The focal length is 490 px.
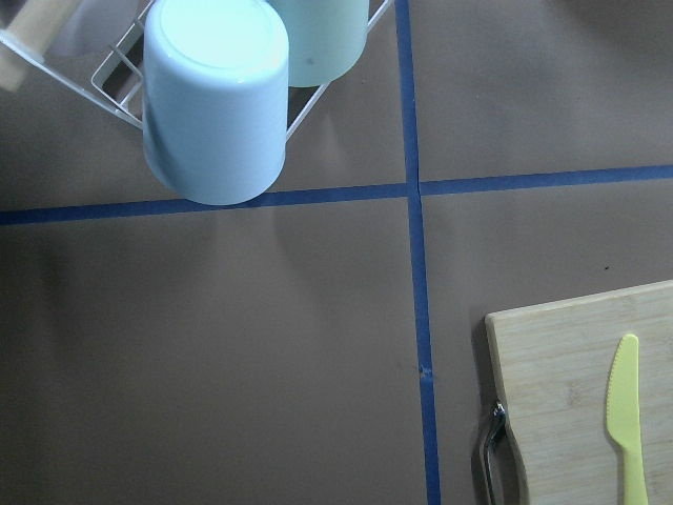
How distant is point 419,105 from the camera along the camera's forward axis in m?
0.35

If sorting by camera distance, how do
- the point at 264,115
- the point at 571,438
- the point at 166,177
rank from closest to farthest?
the point at 264,115 < the point at 166,177 < the point at 571,438

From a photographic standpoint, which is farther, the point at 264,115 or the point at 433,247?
the point at 433,247

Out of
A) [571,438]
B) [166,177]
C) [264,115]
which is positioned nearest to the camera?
[264,115]

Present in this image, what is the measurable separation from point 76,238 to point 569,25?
381mm

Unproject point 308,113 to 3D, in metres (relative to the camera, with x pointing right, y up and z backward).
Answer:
(-0.020, 0.101, -0.347)

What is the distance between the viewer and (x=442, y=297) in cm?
34.9

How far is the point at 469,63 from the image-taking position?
1.141 feet

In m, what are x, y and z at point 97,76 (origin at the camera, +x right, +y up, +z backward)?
(-0.165, 0.123, -0.336)

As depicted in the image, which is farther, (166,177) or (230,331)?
(230,331)

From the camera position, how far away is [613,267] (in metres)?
0.35

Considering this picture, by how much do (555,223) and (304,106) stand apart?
0.20m

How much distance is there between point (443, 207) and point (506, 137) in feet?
0.22

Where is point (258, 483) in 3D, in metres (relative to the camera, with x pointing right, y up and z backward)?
(-0.056, -0.162, -0.348)

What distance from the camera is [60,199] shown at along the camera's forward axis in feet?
1.13

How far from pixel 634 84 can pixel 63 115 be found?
0.41 m

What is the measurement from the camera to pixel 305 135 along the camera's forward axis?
0.35m

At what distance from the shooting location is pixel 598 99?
13.76 inches

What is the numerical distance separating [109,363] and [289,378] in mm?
127

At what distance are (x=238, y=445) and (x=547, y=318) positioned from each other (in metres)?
0.23

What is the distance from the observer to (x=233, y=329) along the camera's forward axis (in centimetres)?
34.7

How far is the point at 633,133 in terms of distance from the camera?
13.78 inches

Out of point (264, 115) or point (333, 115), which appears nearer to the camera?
point (264, 115)
